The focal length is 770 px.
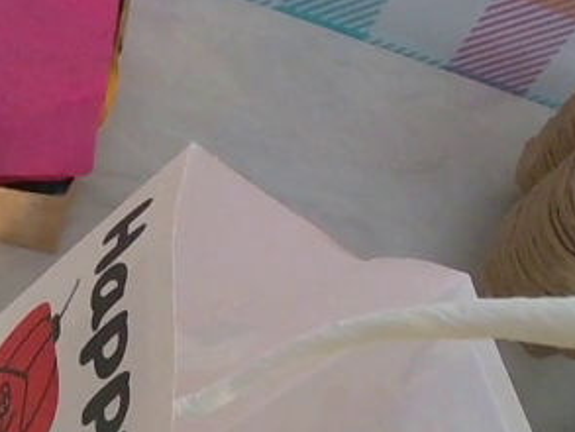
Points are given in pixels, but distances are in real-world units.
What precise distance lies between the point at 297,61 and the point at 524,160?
0.671 ft

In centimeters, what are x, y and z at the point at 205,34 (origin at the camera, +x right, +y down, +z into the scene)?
(-6.8, -14.9, 63.9)

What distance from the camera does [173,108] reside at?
1.885ft

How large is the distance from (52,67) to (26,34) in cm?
3.2

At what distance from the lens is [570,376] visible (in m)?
0.559

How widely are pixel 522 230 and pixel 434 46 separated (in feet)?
0.988

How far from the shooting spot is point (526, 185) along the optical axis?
0.597 metres

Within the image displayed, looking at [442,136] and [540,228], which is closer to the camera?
[540,228]

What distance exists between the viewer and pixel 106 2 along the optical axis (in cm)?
52.6

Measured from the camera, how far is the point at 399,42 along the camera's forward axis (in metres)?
0.743

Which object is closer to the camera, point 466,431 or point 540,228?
point 466,431

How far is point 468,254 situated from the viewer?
1.963ft

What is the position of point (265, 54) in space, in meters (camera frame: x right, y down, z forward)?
(-0.018, -0.135, 0.652)

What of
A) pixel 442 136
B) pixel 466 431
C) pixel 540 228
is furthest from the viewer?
pixel 442 136

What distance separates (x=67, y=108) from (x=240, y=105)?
16.9 centimetres

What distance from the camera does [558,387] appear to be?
549 millimetres

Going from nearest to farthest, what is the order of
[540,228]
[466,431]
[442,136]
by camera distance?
[466,431], [540,228], [442,136]

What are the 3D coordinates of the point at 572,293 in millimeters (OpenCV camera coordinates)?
(175, 48, 475)

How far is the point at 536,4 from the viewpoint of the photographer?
2.327ft

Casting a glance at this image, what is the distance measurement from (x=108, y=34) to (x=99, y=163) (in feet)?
0.281

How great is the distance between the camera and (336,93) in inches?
25.80

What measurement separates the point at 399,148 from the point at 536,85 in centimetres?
21.8
